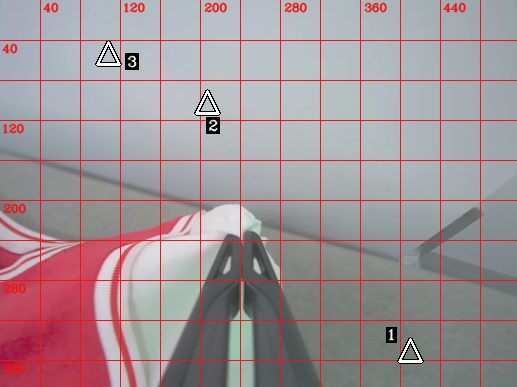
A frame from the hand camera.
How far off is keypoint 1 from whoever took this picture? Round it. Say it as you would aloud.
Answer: Nine inches.
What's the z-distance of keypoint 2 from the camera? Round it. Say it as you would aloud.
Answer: Eleven inches.
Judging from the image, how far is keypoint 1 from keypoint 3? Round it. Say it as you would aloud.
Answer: Fifteen inches.
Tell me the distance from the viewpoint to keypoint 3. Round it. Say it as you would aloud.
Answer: Ten inches.
